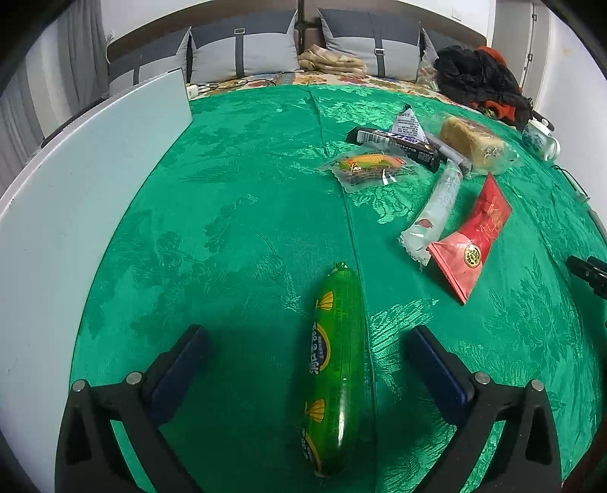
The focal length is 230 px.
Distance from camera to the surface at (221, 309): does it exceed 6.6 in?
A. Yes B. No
B
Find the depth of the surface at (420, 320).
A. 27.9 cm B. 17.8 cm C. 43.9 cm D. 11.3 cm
D
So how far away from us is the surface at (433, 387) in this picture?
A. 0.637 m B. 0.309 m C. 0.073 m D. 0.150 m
C
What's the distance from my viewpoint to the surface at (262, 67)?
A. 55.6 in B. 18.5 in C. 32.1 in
C
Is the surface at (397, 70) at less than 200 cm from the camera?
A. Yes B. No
A
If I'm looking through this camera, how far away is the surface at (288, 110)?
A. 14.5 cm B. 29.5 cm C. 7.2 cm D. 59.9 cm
B
